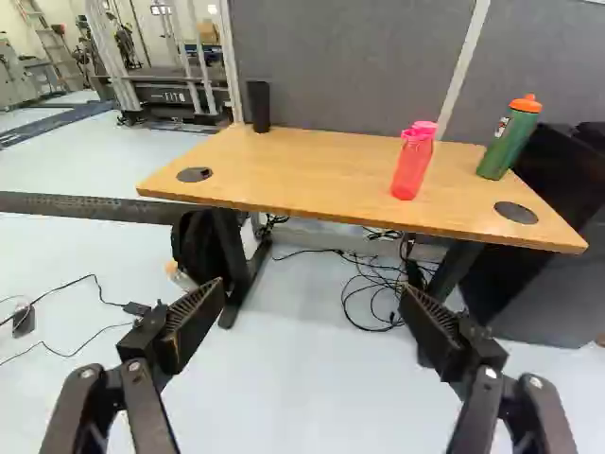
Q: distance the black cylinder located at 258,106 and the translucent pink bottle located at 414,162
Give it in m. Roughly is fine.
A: roughly 0.62 m
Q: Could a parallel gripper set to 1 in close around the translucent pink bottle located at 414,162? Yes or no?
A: No
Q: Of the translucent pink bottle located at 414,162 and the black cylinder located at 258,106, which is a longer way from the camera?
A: I'd go with the black cylinder.
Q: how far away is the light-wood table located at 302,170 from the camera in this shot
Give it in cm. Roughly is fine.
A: Approximately 66 cm.
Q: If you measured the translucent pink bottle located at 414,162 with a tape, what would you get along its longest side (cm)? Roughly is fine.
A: Around 17 cm long.
